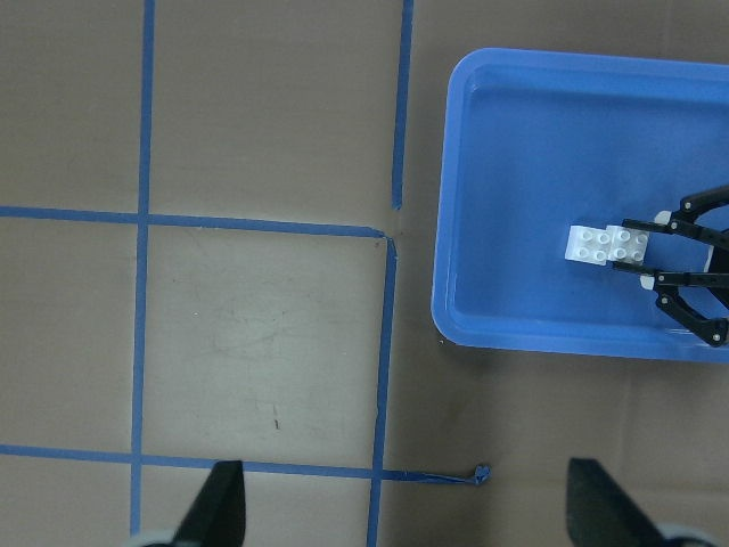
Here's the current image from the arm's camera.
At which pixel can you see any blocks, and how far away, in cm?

(609, 242), 48.5 cm

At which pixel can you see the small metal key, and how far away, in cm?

I'd need a view that shows the small metal key, and this one doesn't.

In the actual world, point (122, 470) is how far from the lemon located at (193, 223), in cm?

There isn't a lemon in this view.

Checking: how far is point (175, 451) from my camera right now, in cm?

Estimated at 52.6 cm.

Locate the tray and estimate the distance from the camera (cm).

(547, 137), 49.7 cm

